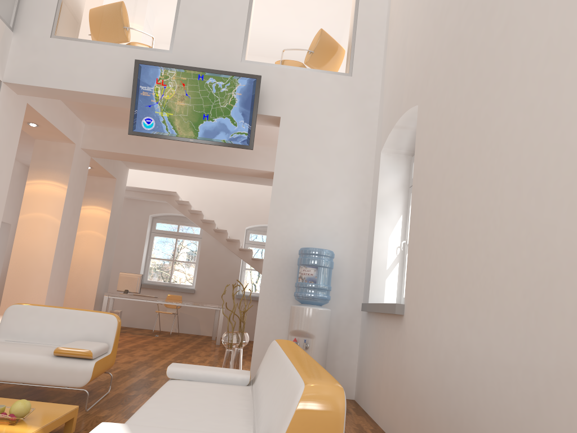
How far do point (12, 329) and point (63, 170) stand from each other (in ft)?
14.0

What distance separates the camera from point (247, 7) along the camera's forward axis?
5927 mm

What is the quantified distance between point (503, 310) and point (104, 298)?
27.2 feet

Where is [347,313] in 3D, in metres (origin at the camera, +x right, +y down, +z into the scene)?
(0.63, 1.05, 5.38)

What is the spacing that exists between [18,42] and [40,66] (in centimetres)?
40

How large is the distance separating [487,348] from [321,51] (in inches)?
174

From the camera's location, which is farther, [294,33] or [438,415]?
[294,33]

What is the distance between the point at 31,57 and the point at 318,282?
4.11m

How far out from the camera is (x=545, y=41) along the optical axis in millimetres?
2154

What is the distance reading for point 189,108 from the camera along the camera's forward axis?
5.52 m

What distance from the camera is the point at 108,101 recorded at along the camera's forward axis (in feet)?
19.2

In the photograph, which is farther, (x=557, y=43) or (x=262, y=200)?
(x=262, y=200)

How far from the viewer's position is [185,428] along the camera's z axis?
6.56 feet

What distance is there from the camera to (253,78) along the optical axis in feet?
18.0

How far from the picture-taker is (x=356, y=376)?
5.25m

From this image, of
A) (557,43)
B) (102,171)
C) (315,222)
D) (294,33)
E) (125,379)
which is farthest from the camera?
(102,171)

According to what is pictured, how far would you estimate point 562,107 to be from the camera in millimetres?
1961

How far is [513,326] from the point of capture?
2139 millimetres

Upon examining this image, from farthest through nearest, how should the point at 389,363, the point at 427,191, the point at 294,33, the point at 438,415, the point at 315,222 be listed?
the point at 294,33, the point at 315,222, the point at 389,363, the point at 427,191, the point at 438,415

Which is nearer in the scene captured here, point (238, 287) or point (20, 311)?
point (20, 311)

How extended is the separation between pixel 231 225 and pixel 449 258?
9239 mm

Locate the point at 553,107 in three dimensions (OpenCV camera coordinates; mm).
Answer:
(1076, -443, 2032)

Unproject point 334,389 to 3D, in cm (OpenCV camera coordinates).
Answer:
(15, 56, 161)
